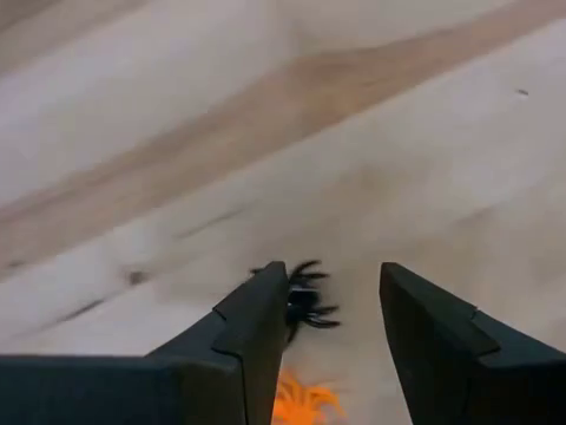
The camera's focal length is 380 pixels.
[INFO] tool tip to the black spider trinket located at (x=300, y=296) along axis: 0.009 m.
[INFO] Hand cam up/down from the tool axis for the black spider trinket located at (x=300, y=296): Down.
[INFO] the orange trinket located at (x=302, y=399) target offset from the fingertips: Left by 0.011 m, down by 0.045 m, forward by 0.001 m.
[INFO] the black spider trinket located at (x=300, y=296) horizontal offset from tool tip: Left by 0.012 m.
